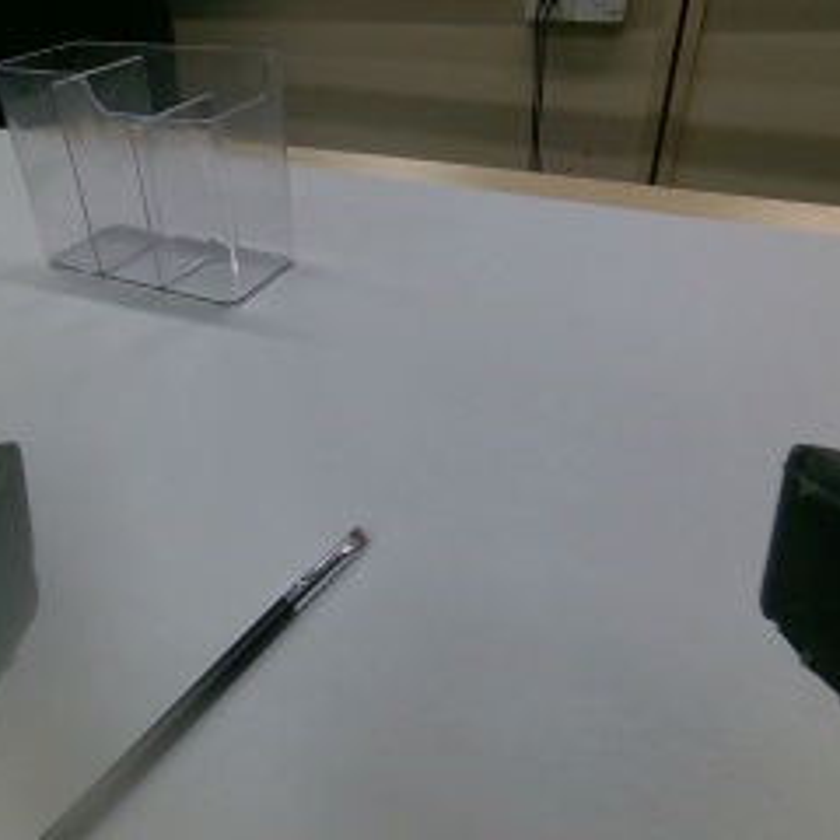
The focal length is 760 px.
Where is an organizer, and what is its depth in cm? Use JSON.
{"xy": [145, 120], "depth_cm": 31.8}
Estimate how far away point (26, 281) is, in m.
0.39
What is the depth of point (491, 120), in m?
1.51
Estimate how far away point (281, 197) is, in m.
0.36
